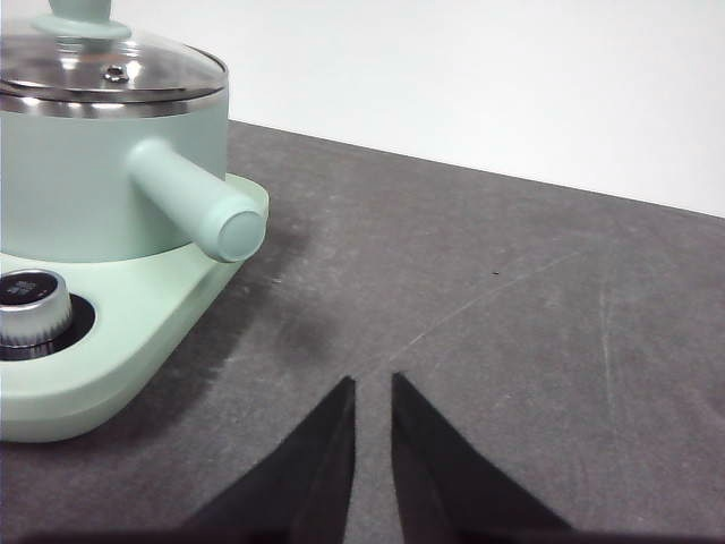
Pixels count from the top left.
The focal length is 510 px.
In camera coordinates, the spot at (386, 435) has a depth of 28.2 centimeters.
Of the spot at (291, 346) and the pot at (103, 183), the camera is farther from the spot at (291, 346).
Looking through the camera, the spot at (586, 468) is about 28.3 centimeters away.
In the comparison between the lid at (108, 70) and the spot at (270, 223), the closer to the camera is the lid at (108, 70).
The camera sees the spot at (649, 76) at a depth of 62.3 centimeters.
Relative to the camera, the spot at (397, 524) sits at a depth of 23.8 centimeters.
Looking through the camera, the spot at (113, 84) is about 24.6 centimeters away.
